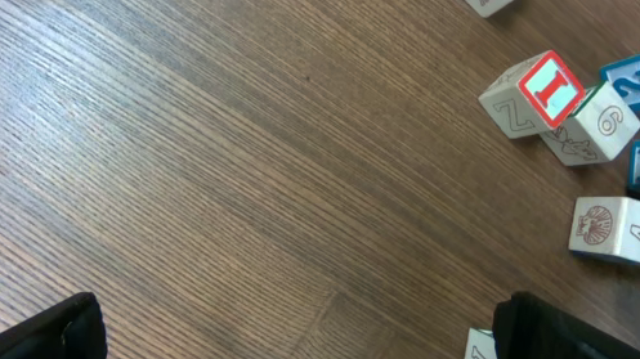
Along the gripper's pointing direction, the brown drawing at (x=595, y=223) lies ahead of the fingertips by 11.3 centimeters.
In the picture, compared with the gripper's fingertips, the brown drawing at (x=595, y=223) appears higher.
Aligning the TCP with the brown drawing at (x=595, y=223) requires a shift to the right.
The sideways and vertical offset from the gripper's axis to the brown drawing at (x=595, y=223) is 15.3 centimeters to the right and 5.0 centimeters down.
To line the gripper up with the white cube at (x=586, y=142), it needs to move 14.3 centimeters to the right.
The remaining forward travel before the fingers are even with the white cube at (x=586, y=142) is 12.4 centimeters.
